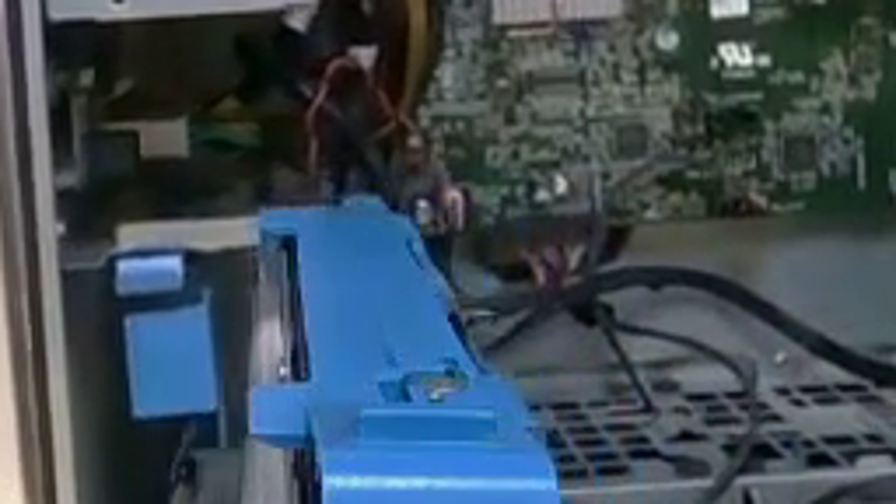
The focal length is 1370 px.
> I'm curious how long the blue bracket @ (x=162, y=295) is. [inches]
It comes to about 1.6 in.
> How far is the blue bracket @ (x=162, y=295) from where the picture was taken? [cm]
Close to 33.7 cm.
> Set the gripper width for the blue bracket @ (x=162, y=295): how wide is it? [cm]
About 2.1 cm across.
